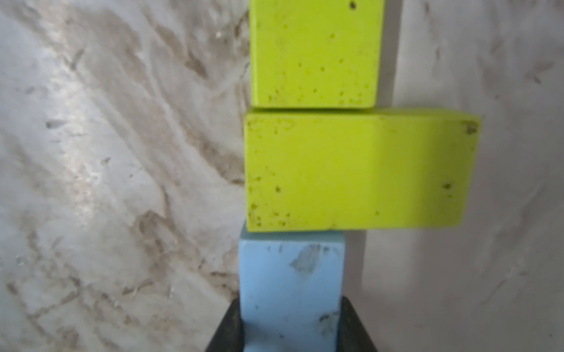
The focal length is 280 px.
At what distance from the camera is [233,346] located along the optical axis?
77 mm

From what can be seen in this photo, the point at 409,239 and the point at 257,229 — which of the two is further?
the point at 409,239

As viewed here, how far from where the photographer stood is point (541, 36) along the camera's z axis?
0.07 meters

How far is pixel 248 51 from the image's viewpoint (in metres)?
0.07

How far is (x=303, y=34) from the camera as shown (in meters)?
0.06

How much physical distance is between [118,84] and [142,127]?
0.01 m

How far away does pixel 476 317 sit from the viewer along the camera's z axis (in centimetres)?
10.8

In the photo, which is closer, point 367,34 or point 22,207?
point 367,34

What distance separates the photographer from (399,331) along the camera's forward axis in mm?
108

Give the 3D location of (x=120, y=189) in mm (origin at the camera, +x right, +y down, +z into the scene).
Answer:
(-47, 4, 84)

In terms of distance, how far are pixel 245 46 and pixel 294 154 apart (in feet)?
0.10

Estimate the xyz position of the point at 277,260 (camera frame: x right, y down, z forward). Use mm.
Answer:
(-1, 21, 76)

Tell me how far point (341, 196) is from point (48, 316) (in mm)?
103

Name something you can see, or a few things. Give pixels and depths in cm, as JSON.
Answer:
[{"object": "blue brick", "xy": [290, 286], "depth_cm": 7.9}, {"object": "crosswise green brick", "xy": [359, 171], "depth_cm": 7.1}]

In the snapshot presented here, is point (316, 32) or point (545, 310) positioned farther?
point (545, 310)

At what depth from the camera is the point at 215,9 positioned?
7.0 centimetres

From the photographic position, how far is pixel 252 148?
6.7 cm

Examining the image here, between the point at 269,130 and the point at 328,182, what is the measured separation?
2.0 cm
